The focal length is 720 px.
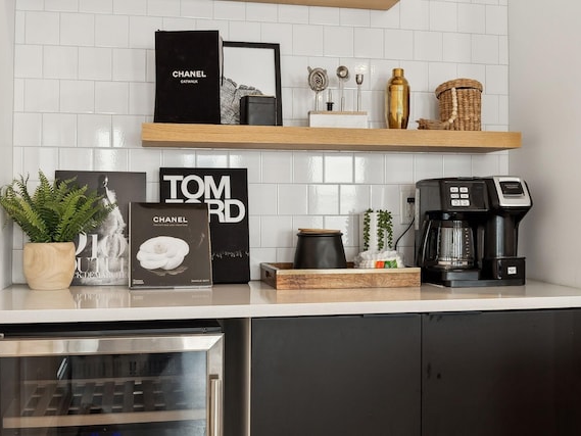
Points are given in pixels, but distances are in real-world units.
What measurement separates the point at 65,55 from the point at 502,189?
160 centimetres

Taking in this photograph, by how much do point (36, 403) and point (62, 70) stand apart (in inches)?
47.5

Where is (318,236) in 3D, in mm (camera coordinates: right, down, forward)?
(93, 62, 2433)

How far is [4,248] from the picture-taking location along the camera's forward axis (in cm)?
238

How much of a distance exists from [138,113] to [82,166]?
0.28 meters

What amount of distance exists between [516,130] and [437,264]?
2.21 feet

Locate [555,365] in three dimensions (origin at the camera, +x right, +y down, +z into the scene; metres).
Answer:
(0.81, 0.45, 2.17)

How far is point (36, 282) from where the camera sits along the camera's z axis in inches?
90.8

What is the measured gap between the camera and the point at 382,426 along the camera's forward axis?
206 centimetres

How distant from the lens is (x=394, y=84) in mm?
2617

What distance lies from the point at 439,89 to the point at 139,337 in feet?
4.72

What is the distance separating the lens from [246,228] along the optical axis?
2.62 meters

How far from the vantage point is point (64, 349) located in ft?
6.24

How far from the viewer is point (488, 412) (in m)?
2.13

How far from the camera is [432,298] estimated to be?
2.11m

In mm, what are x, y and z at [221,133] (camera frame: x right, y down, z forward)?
(-230, -281, 2387)

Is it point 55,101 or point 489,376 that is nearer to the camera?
point 489,376

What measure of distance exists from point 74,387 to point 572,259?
162 centimetres

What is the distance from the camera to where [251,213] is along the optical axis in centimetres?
268

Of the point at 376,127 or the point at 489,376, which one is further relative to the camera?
the point at 376,127

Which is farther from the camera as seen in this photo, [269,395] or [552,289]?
[552,289]
